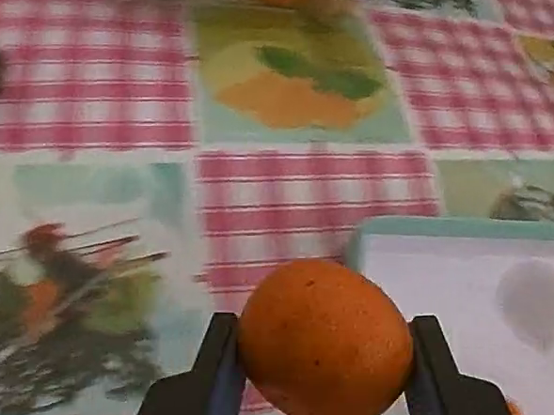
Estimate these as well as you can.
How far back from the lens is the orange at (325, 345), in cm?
Depth: 9.8 cm.
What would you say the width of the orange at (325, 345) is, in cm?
Approximately 3.4 cm.
